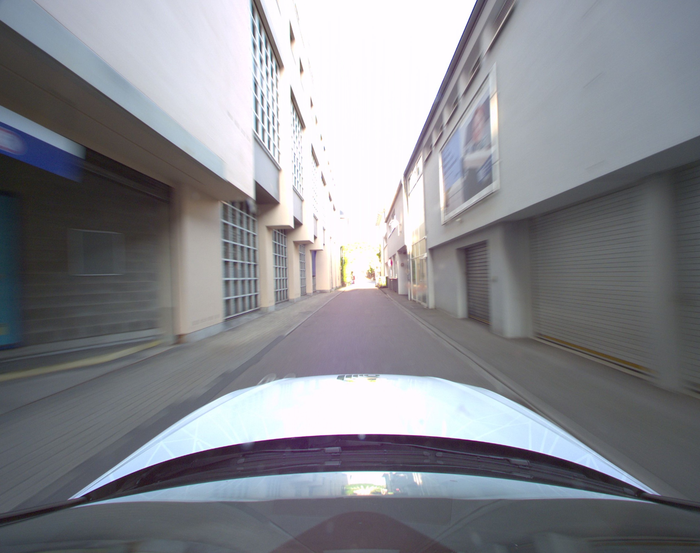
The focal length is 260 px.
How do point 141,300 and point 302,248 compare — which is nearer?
point 141,300

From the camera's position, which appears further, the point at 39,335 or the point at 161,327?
the point at 161,327

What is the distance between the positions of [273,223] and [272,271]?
7.00ft

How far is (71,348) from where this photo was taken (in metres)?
4.91

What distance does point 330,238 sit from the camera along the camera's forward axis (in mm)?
30133

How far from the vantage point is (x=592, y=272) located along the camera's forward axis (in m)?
4.36

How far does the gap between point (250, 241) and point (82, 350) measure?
20.0ft

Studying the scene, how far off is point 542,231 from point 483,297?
2.60m

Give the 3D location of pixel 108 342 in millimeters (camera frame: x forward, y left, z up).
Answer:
(5295, 4973, -1352)

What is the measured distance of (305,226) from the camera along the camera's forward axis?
15447mm

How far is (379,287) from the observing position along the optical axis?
33.1 m

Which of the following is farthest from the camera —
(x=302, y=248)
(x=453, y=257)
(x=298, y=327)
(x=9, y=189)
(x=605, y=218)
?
(x=302, y=248)

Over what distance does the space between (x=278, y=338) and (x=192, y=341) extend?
1.89m

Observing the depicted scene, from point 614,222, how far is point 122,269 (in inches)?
350

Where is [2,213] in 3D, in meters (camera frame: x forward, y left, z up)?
(4.35, 5.85, 1.01)

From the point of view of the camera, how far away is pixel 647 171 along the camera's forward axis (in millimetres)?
3129

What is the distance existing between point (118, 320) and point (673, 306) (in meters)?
9.01

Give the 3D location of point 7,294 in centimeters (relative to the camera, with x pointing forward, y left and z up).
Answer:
(441, 585, -33)

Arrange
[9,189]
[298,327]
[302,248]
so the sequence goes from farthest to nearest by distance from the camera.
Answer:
1. [302,248]
2. [298,327]
3. [9,189]

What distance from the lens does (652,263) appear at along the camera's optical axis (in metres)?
3.25

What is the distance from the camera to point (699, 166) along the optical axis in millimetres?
2988

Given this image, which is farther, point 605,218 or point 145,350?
point 145,350

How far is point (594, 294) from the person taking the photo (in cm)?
431
